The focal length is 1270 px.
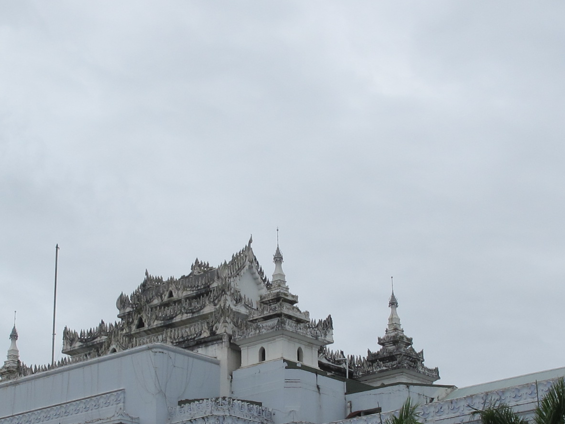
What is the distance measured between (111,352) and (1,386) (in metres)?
9.54

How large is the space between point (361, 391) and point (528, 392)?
14.4 m

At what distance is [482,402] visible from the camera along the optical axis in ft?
136

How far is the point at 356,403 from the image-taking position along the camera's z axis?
1993 inches

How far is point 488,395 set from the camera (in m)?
41.2

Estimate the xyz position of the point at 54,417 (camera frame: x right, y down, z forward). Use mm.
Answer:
(-8859, 8002, 48736)

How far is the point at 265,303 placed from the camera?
173ft

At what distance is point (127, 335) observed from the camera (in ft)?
221

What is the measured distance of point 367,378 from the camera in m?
61.3

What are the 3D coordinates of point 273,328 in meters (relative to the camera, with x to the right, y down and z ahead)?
(-0.35, 4.74, 51.49)

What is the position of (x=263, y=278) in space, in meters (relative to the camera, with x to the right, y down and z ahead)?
(-0.99, 3.50, 66.55)

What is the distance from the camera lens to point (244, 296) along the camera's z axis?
210 feet

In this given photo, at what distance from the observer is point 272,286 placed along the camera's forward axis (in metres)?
54.0

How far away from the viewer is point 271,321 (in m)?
51.6

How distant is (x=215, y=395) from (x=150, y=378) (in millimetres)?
2782
